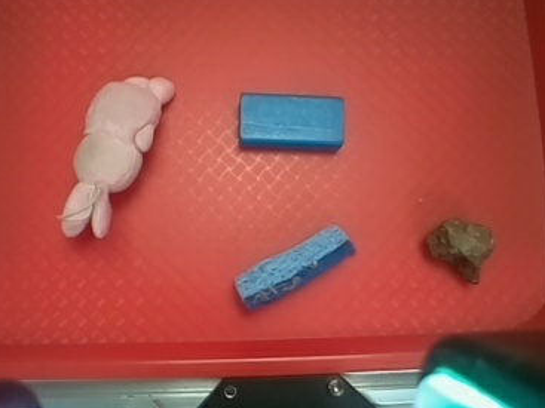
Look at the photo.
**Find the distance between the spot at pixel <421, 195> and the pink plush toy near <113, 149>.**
18.7 cm

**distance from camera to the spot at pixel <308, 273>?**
28.7 cm

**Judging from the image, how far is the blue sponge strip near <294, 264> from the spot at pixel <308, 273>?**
1.1 cm

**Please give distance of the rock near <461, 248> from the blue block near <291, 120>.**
12.5 cm

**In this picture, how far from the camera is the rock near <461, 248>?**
28.7 cm

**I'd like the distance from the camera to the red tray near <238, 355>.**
27.3 cm

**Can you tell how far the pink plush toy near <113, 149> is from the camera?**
27.8 cm

